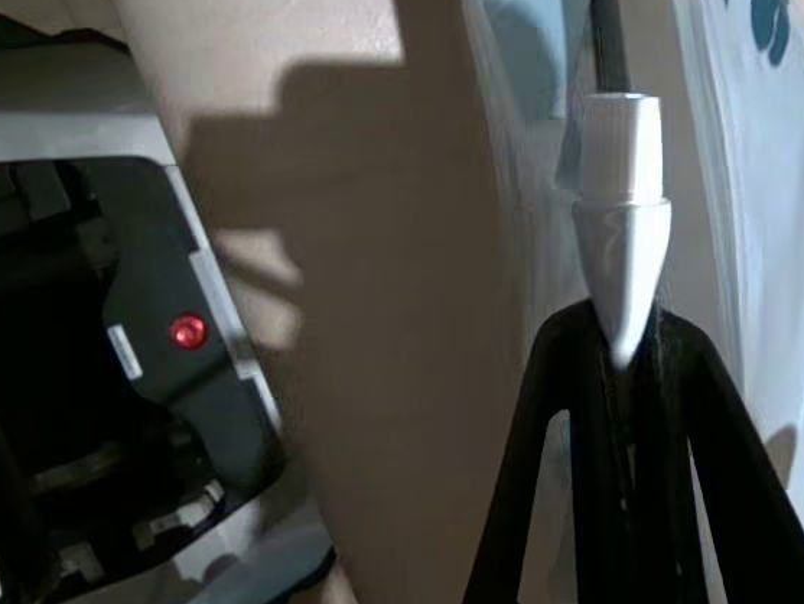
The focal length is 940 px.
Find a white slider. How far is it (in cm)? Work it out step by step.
Location: (624, 208)
Edges: (622, 94), (622, 370)
Apparent size = 370 - 94 = 276 px
True size ~ 3.2 cm
Depth = focal length * true size / apparent size = 940 * 3.2 / 276 = 10.9 cm
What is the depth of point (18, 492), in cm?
46.7
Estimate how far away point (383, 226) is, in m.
0.215
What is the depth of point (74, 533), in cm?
78.0
